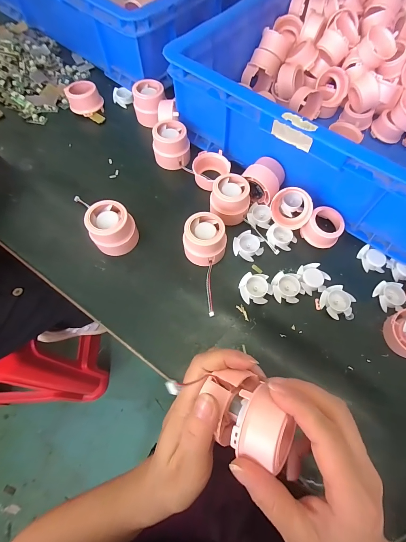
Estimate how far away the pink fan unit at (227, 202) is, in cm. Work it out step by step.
Edge pixels: (230, 173), (230, 225)
Real size ≈ 7.1 cm
Apparent size = 225 - 173 = 52 px
Focal length ≈ 270 px
Distance from the camera = focal length * real size / apparent size = 270 * 7.1 / 52 = 36.9 cm
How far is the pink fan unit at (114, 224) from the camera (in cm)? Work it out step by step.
Edge pixels: (98, 201), (125, 254)
Real size ≈ 7.3 cm
Apparent size = sqrt((125 - 98)^2 + (254 - 201)^2) = 59 px
Distance from the camera = focal length * real size / apparent size = 270 * 7.3 / 59 = 33.4 cm
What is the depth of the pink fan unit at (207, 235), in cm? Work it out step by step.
Edge pixels: (204, 211), (204, 266)
Real size ≈ 6.9 cm
Apparent size = 266 - 211 = 55 px
Distance from the camera = focal length * real size / apparent size = 270 * 6.9 / 55 = 33.9 cm
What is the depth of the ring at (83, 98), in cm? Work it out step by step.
Edge pixels: (78, 80), (90, 115)
Real size ≈ 6.0 cm
Apparent size = sqrt((90 - 78)^2 + (115 - 80)^2) = 37 px
Distance from the camera = focal length * real size / apparent size = 270 * 6.0 / 37 = 43.8 cm
